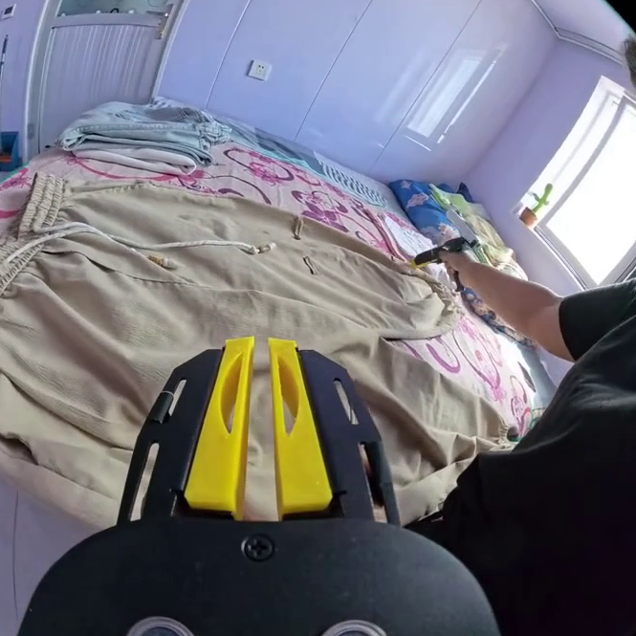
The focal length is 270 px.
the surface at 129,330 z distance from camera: 9 inches
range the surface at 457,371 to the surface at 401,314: 9 inches
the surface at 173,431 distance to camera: 3 inches
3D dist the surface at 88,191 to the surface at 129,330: 13 inches
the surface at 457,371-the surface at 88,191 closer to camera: The surface at 88,191
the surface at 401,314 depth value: 27 inches
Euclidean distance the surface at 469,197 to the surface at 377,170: 30 inches
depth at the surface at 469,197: 73 inches
